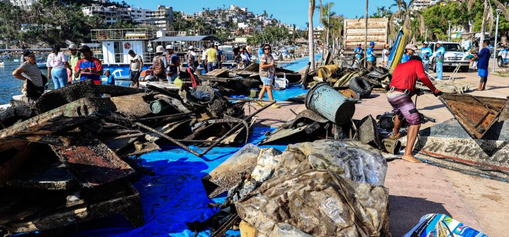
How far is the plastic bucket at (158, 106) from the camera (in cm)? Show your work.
Edge pixels: (149, 106), (168, 106)
Real size ~ 36.0 cm
Size in pixels = 168 - 149 = 19 px
Focal length ~ 370 px
Distance = focal length * real size / size in pixels = 370 * 36.0 / 19 = 701.1 cm
